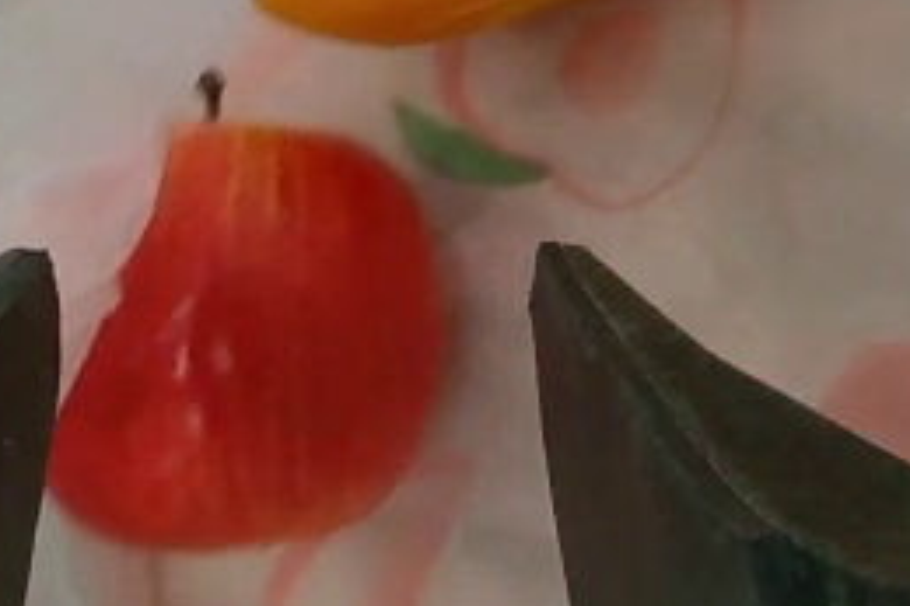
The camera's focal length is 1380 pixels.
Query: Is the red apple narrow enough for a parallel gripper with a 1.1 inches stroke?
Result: No.
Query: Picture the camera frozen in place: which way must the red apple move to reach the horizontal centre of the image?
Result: right
